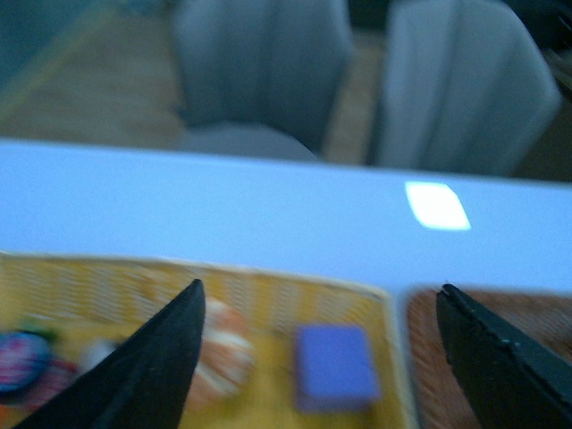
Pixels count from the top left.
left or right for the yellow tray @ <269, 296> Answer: Left.
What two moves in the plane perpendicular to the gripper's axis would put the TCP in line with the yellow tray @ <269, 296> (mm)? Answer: Left by 24 mm / down by 172 mm.
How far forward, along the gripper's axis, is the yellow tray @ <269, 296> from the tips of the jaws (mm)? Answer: 190 mm.
